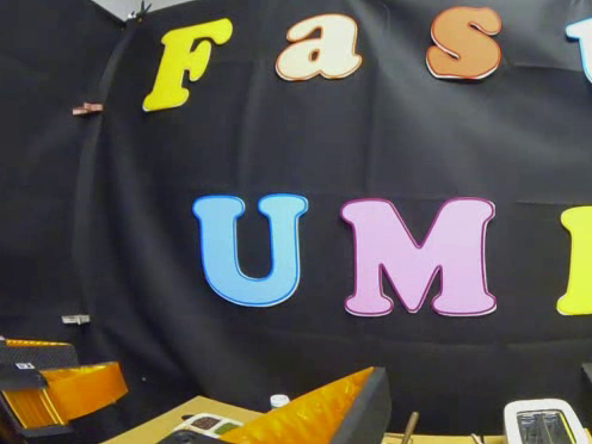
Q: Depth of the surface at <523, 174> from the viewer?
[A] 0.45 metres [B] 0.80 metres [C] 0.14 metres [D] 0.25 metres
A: B
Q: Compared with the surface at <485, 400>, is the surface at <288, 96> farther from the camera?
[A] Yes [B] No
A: A
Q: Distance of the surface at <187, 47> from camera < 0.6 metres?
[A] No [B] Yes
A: A
